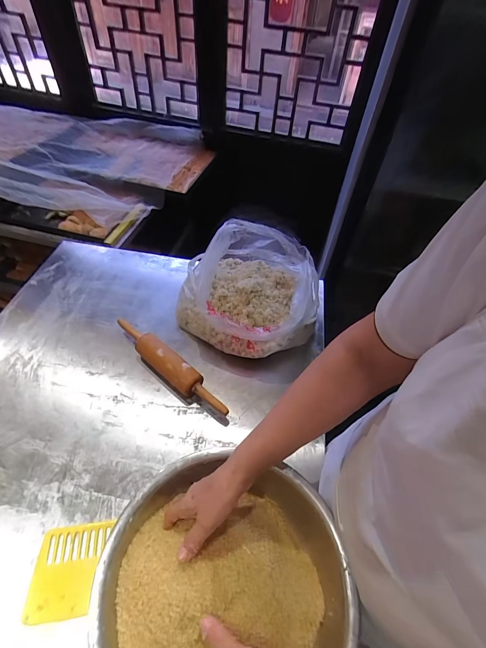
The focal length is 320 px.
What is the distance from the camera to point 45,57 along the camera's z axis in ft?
4.613

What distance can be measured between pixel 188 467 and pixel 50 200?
1.068m

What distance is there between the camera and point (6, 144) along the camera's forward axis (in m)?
1.209

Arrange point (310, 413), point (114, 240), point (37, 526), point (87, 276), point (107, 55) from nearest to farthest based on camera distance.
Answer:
point (310, 413) < point (37, 526) < point (87, 276) < point (114, 240) < point (107, 55)

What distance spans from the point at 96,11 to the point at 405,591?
6.113 feet

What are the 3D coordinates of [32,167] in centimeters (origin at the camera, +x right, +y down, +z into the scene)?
(-77.4, -57.4, 116.6)

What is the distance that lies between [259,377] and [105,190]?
948 millimetres

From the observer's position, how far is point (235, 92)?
4.170 feet

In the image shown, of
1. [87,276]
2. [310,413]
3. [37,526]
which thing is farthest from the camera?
[87,276]

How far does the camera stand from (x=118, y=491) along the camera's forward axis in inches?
21.90

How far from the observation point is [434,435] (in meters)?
0.224

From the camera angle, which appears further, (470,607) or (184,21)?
(184,21)

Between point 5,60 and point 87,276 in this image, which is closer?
point 87,276

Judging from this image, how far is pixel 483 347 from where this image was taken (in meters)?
0.222

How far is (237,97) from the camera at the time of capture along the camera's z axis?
1323mm

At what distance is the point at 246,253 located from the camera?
87.3cm

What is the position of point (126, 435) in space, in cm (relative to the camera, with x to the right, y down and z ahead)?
(-22.9, 21.8, 62.3)

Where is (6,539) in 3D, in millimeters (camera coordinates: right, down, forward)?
(-380, 346, 510)

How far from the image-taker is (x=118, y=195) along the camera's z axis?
117.8 cm

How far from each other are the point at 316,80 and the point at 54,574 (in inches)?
59.02

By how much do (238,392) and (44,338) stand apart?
0.478 m

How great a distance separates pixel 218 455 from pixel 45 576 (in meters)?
0.305
